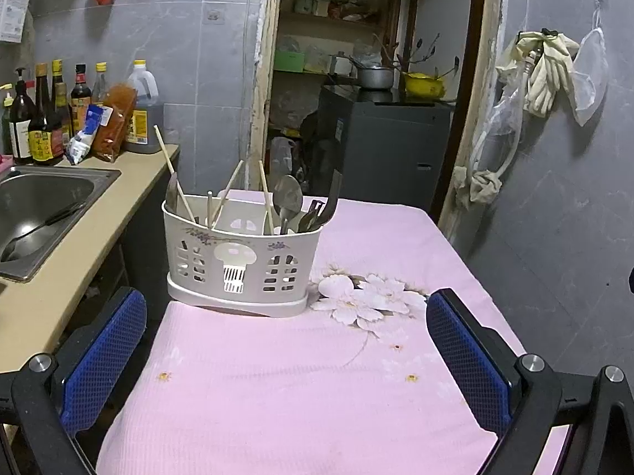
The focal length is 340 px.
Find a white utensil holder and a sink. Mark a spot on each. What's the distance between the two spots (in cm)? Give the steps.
White utensil holder: pixel (240, 256), depth ~ 37.1 cm
Sink: pixel (32, 207), depth ~ 69.7 cm
Offset across the image ~ 59.9 cm
Depth offset = 69.7 - 37.1 = 32.6 cm
Total distance = sqrt(offset across the image**2 + depth offset**2) = sqrt(59.9**2 + 32.6**2) = 68.2 cm
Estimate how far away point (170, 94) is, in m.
0.896
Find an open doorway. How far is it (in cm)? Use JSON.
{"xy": [381, 30], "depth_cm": 199.5}
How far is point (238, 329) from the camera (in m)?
0.387
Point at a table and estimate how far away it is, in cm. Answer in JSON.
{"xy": [403, 417], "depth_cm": 27.9}
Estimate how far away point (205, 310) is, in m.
0.409
